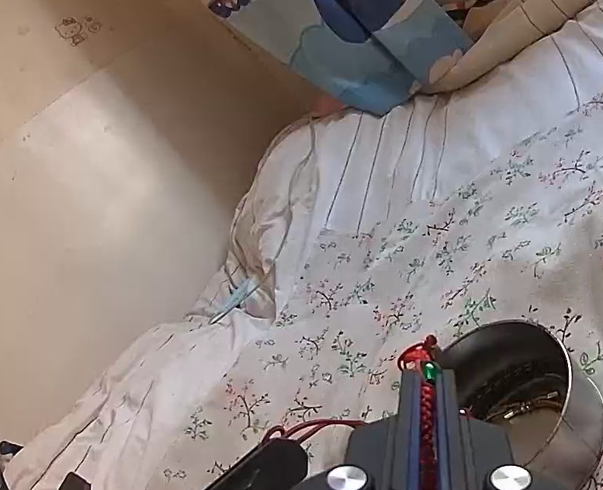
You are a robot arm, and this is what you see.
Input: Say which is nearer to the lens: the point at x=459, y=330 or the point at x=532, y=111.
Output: It looks like the point at x=459, y=330 is nearer.
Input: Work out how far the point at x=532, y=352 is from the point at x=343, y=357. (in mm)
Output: It comes to 251 millimeters.
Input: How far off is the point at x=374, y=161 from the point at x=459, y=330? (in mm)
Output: Estimated: 535 millimeters.
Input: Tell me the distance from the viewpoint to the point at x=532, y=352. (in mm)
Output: 229 millimeters or so.
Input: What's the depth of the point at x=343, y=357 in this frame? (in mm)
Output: Around 460 millimeters.
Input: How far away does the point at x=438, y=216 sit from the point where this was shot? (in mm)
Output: Roughly 533 millimeters.
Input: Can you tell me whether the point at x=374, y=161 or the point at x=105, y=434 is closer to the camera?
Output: The point at x=105, y=434 is nearer the lens.
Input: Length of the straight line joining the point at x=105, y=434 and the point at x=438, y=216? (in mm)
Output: Close to 513 millimeters.
